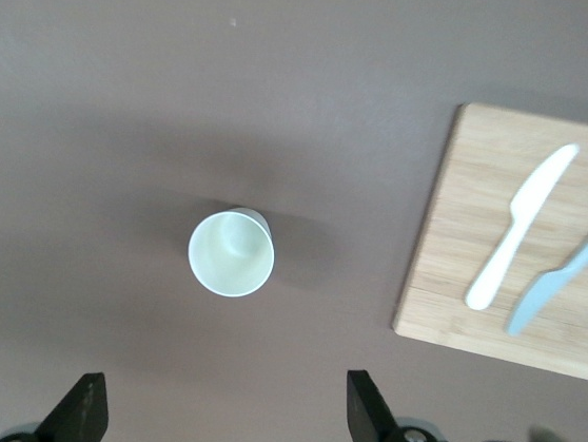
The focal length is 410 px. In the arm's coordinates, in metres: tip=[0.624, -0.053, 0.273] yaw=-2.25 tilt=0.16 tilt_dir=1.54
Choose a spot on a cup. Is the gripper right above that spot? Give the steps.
Cup: at (231, 250)
Going straight down, the gripper lands at: (273, 231)
Offset right in the picture: about -0.044 m
Offset up in the picture: about -0.020 m
Picture right, in the arm's axes = (cos(yaw), sin(yaw)) = (cos(-2.25), sin(-2.25)) = (-0.628, -0.778)
Picture up, in the arm's axes = (-sin(yaw), cos(yaw)) = (0.778, -0.628)
Move = offset right * picture right + offset up * picture up = -0.044 * (-0.628, -0.778) + (-0.020) * (0.778, -0.628) = (0.012, 0.047) m
Target = tip + move = (0.624, -0.053) + (0.012, 0.047) = (0.636, -0.006) m
Length of the move = sqrt(0.012^2 + 0.047^2) = 0.049 m
Lined up (within 0.02 m)? 0.049 >= 0.02, so no
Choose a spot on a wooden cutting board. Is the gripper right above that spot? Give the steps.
Wooden cutting board: at (497, 145)
Going straight down, the gripper lands at: (273, 231)
Offset right in the picture: about 0.206 m
Offset up in the picture: about 0.088 m
Picture right, in the arm's axes = (cos(yaw), sin(yaw)) = (cos(-2.25), sin(-2.25)) = (-0.628, -0.778)
Picture up, in the arm's axes = (-sin(yaw), cos(yaw)) = (0.778, -0.628)
Move = offset right * picture right + offset up * picture up = 0.206 * (-0.628, -0.778) + 0.088 * (0.778, -0.628) = (-0.061, -0.216) m
Target = tip + move = (0.624, -0.053) + (-0.061, -0.216) = (0.563, -0.269) m
Length of the move = sqrt((-0.061)^2 + (-0.216)^2) = 0.224 m
Lined up (within 0.02 m)? 0.224 >= 0.02, so no
